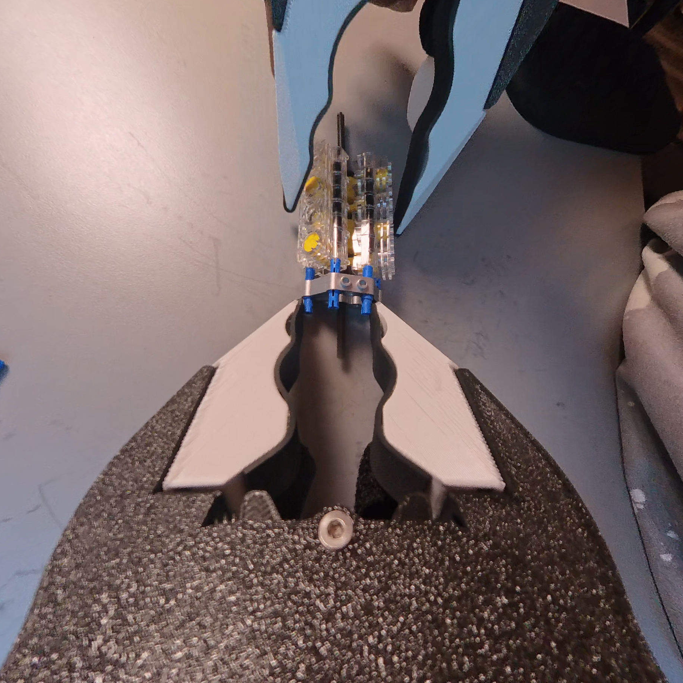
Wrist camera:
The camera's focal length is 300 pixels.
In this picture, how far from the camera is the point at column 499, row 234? That's 20.6 centimeters.
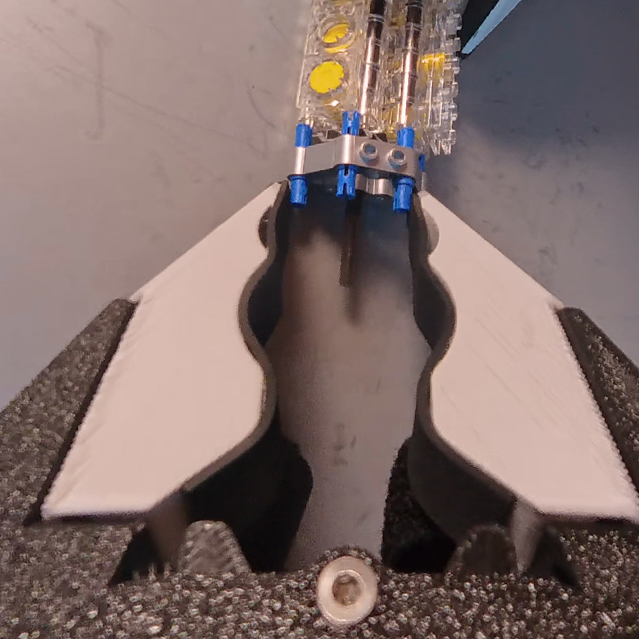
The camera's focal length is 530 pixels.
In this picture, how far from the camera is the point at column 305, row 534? That's 15.0 centimeters.
